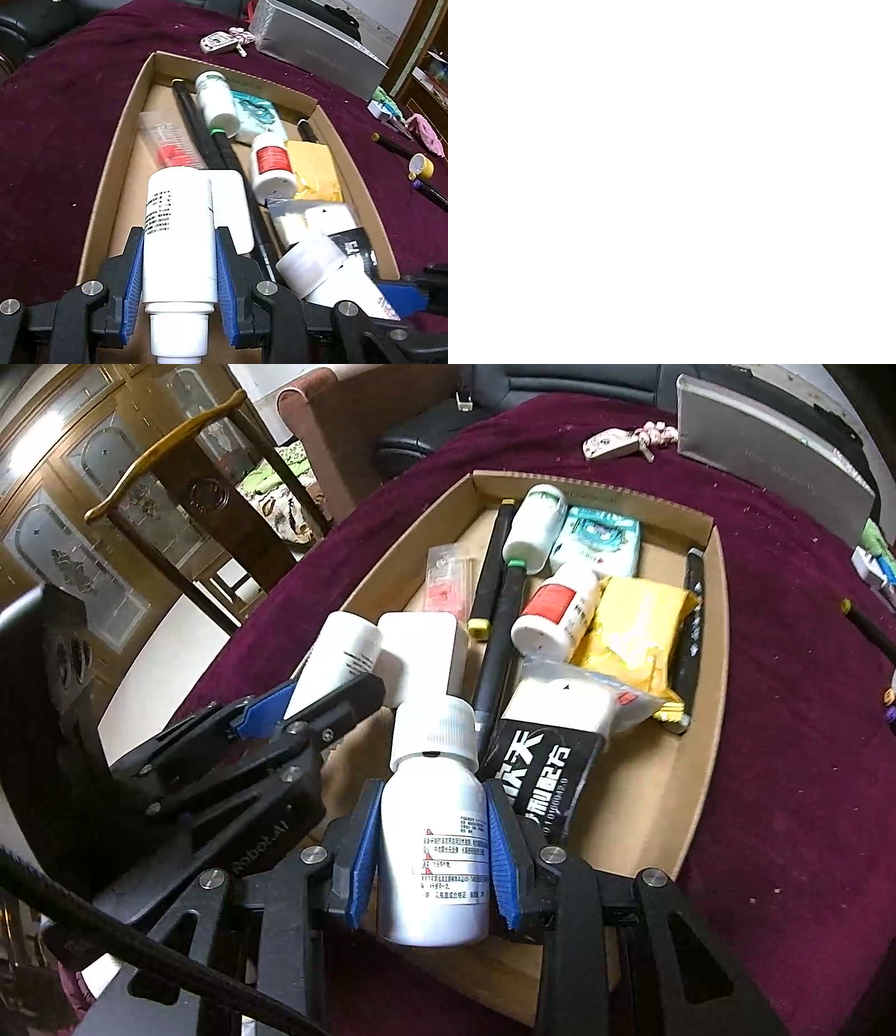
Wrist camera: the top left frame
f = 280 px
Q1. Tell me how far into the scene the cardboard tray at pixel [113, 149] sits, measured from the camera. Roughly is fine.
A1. roughly 6 inches

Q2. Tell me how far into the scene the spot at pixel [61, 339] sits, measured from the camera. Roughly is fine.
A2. roughly 2 inches

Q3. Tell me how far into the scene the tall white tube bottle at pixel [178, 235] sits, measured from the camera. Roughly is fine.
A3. roughly 4 inches

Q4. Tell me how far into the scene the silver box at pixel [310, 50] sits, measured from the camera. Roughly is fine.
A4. roughly 18 inches

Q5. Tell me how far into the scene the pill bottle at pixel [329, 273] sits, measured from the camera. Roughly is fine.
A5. roughly 4 inches

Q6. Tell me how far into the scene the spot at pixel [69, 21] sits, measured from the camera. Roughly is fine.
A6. roughly 39 inches

